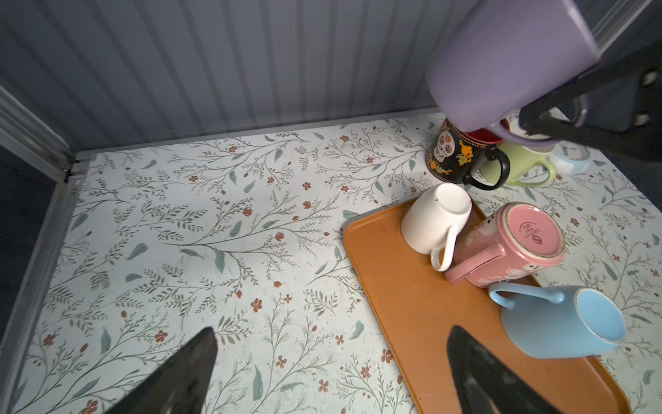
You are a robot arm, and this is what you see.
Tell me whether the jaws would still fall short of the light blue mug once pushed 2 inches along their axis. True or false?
true
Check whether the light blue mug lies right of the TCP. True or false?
true
